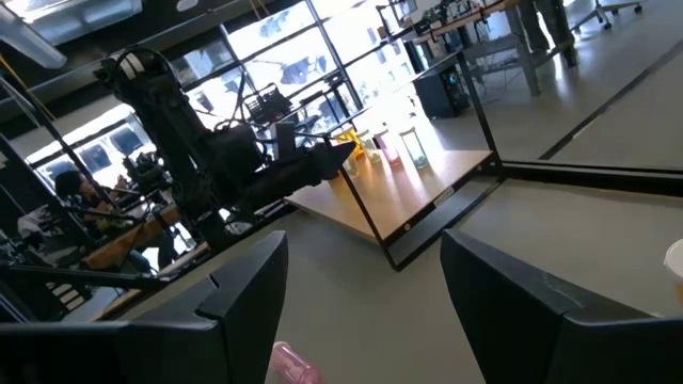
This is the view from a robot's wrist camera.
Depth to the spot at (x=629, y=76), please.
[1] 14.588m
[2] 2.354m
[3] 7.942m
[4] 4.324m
[2] 2.354m
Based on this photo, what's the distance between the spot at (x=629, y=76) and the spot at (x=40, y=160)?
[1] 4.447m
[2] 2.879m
[1] 4.447m
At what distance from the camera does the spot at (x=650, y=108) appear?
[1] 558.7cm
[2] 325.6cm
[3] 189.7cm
[3] 189.7cm
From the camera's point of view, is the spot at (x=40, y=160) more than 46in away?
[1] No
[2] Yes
[2] Yes
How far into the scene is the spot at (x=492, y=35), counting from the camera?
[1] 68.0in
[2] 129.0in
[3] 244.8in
[2] 129.0in
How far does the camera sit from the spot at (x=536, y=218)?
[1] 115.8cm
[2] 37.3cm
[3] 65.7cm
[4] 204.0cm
[2] 37.3cm
